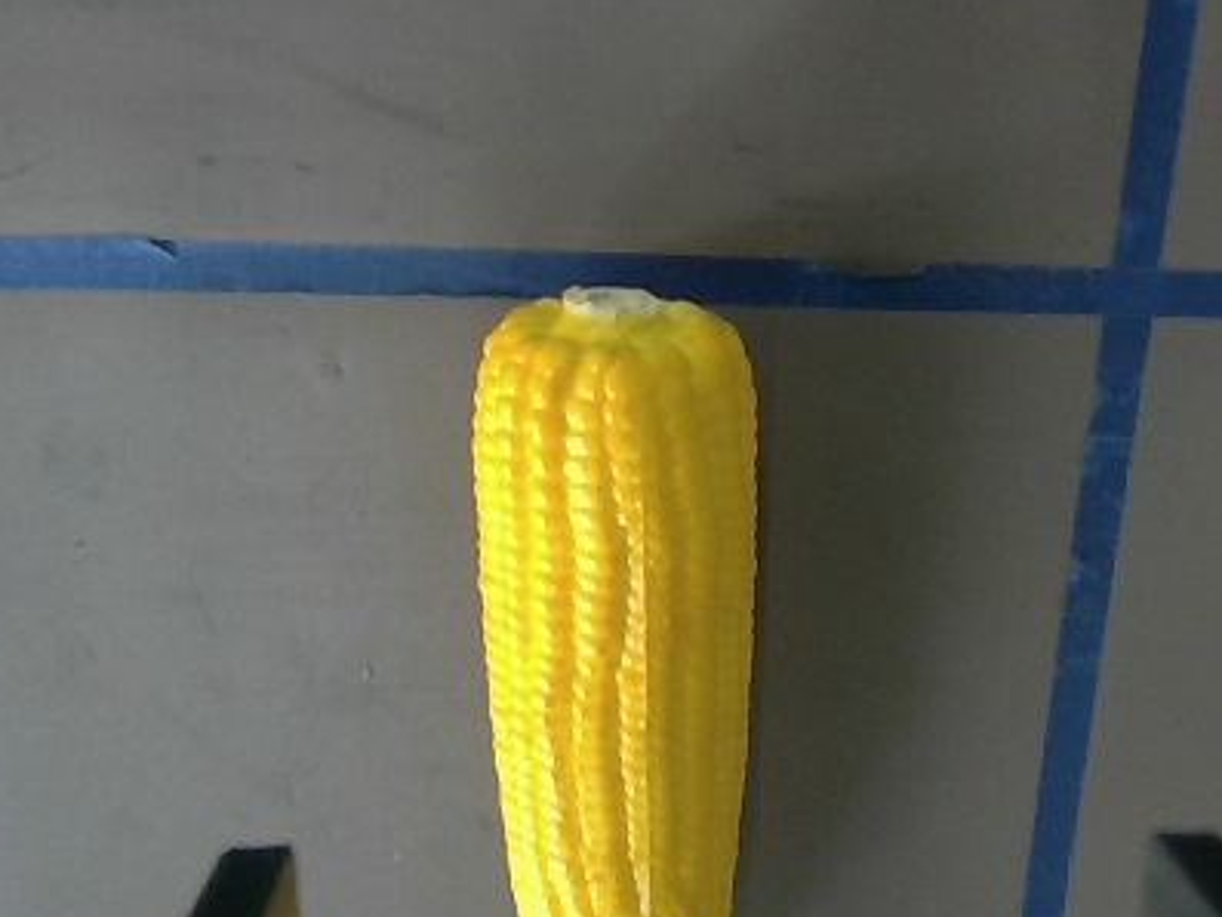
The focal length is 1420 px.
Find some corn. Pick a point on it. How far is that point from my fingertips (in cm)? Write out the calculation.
Where the fingertips would meet: pixel (709, 879), depth ~ 16.0 cm
Corn: pixel (614, 395), depth ~ 23.9 cm
Forward = object depth - fingertip depth = 23.9 - 16.0 = 7.9 cm
Right of the fingertips ~ -1.0 cm
Down from the fingertips ~ -5.3 cm
Distance = sqrt(forward**2 + right**2 + down**2) = sqrt(7.9**2 + (-1.0)**2 + (-5.3)**2) = 9.6 cm
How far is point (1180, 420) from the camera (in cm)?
29.0
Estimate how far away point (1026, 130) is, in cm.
27.3
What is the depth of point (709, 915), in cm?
27.8
